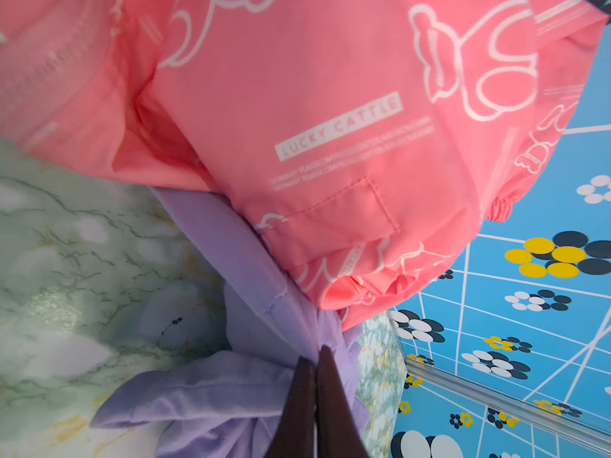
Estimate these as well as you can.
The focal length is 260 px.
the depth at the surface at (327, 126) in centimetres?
about 7.9 centimeters
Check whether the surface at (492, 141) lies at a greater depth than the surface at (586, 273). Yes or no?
no
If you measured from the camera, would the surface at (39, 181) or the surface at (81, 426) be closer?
the surface at (39, 181)
